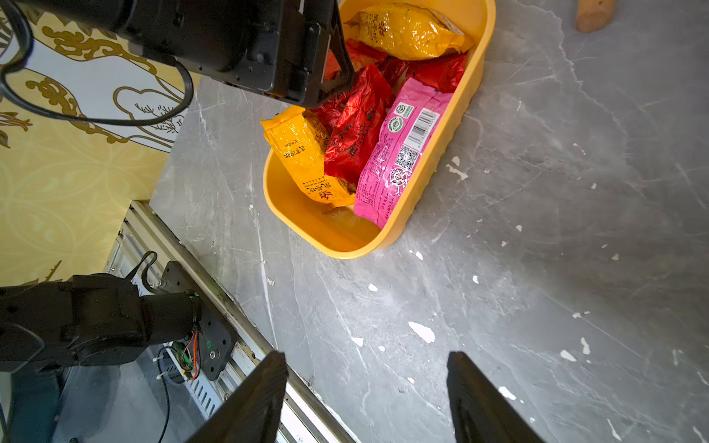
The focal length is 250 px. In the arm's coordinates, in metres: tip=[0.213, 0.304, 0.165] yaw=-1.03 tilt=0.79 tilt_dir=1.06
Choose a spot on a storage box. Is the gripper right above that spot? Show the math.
Storage box: at (343, 234)
Where the gripper would land: (437, 314)
Offset right in the image ~ -0.093 m
Offset up in the image ~ 0.074 m
Image right, in the arm's axes = (cos(yaw), sin(yaw)) = (cos(-1.03), sin(-1.03)) = (0.515, -0.857)
Image up, in the arm's axes = (-sin(yaw), cos(yaw)) = (0.857, 0.515)
Move = offset right * image right + offset up * image up = -0.093 * (0.515, -0.857) + 0.074 * (0.857, 0.515) = (0.016, 0.118) m
New position = tip + move = (0.213, 0.304) + (0.016, 0.118) = (0.229, 0.422) m
Distance to move = sqrt(0.016**2 + 0.118**2) = 0.119 m
Lined up (within 0.02 m)? 0.119 >= 0.02, so no
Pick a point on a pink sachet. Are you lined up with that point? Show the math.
Pink sachet: at (414, 114)
Where the gripper would land: (437, 314)
Offset right in the image ~ 0.000 m
Offset up in the image ~ 0.162 m
Image right, in the arm's axes = (cos(yaw), sin(yaw)) = (cos(-1.03), sin(-1.03)) = (0.515, -0.857)
Image up, in the arm's axes = (-sin(yaw), cos(yaw)) = (0.857, 0.515)
Move = offset right * image right + offset up * image up = 0.000 * (0.515, -0.857) + 0.162 * (0.857, 0.515) = (0.139, 0.083) m
New position = tip + move = (0.213, 0.304) + (0.139, 0.083) = (0.352, 0.387) m
Distance to move = sqrt(0.139**2 + 0.083**2) = 0.162 m
Lined up (within 0.02 m)? 0.162 >= 0.02, so no
